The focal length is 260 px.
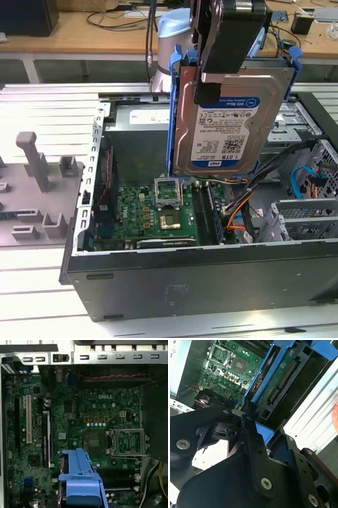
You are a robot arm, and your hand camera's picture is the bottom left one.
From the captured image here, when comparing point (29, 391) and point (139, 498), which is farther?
point (139, 498)

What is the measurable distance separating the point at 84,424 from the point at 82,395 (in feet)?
0.174

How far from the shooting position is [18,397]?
454 mm

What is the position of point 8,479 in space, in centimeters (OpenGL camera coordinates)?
(-13.6, -10.0, -45.2)

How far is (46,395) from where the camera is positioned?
45.7 cm

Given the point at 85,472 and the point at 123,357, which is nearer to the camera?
the point at 85,472

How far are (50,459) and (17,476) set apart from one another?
0.220ft

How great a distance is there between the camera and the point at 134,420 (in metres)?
0.480

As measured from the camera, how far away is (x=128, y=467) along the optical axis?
48.3 cm

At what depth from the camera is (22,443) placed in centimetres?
45.6

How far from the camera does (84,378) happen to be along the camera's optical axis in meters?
0.335

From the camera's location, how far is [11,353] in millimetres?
301

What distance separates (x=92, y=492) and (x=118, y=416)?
0.356 metres

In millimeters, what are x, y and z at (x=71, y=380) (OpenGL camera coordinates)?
(-23, 77, -453)

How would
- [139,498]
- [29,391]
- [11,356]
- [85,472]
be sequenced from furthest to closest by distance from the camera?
1. [139,498]
2. [29,391]
3. [11,356]
4. [85,472]

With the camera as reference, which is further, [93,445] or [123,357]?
[93,445]

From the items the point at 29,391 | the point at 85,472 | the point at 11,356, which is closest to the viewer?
the point at 85,472

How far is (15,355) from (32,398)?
0.161 metres

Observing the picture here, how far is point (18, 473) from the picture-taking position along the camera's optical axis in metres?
0.458

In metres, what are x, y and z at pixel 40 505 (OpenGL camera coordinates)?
(-0.080, -0.148, -0.462)

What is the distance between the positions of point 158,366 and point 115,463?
208 millimetres

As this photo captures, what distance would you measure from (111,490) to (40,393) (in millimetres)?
217

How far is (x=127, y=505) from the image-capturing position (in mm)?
489
